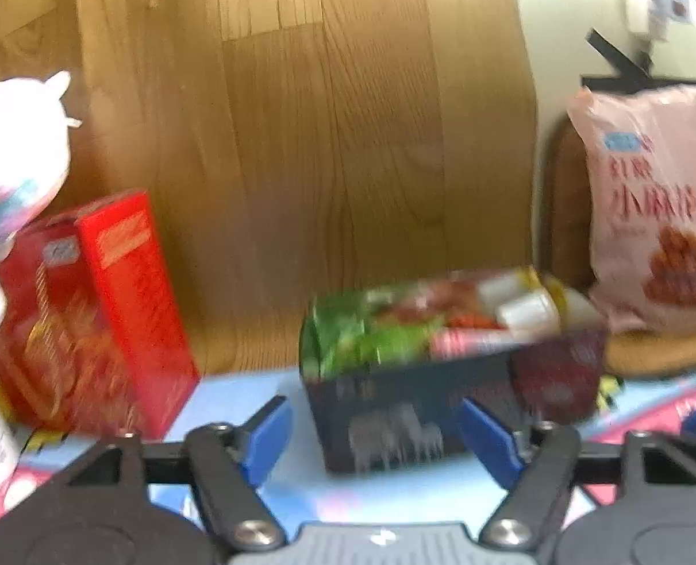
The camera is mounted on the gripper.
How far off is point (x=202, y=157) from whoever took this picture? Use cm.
35.1 cm
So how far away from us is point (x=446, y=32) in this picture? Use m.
0.308 m
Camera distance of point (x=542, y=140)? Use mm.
362 mm
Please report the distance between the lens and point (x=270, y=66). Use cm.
32.1 cm
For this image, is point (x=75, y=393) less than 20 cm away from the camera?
No
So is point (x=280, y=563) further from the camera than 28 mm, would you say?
Yes
